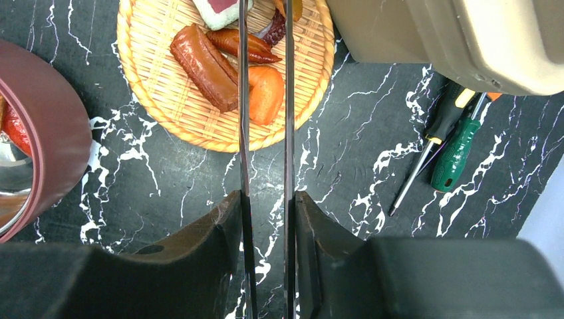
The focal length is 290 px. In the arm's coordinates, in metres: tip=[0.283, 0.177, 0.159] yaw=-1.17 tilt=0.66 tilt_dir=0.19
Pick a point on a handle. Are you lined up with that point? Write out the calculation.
Handle: at (451, 162)
Going straight down, the gripper lands at: (248, 146)
Gap right in the picture ≈ 0.219 m
Gap up in the picture ≈ -0.020 m
Picture right, in the arm's axes = (cos(yaw), sin(yaw)) = (cos(-1.17), sin(-1.17)) = (0.390, -0.921)
Picture up, in the arm's axes = (-sin(yaw), cos(yaw)) = (0.921, 0.390)
Move = gap right × picture right + gap up × picture up = 0.219 × (0.390, -0.921) + (-0.020) × (0.921, 0.390) = (0.067, -0.209) m
Target = tip + move = (0.283, 0.177) + (0.067, -0.209) = (0.350, -0.032) m
Distance to move = √(0.067² + (-0.209)²) = 0.219 m
Lined up (within 0.02 m)? 0.219 ≥ 0.02, so no
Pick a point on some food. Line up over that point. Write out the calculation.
Food: at (222, 16)
Going straight down, the gripper lands at: (248, 146)
Gap right in the picture ≈ -0.020 m
Gap up in the picture ≈ 0.109 m
Picture right, in the arm's axes = (cos(yaw), sin(yaw)) = (cos(-1.17), sin(-1.17)) = (0.390, -0.921)
Picture up, in the arm's axes = (-sin(yaw), cos(yaw)) = (0.921, 0.390)
Move = gap right × picture right + gap up × picture up = -0.020 × (0.390, -0.921) + 0.109 × (0.921, 0.390) = (0.093, 0.061) m
Target = tip + move = (0.283, 0.177) + (0.093, 0.061) = (0.376, 0.238) m
Distance to move = √(0.093² + 0.061²) = 0.111 m
Already lined up (within 0.02 m)? 0.111 ≥ 0.02, so no
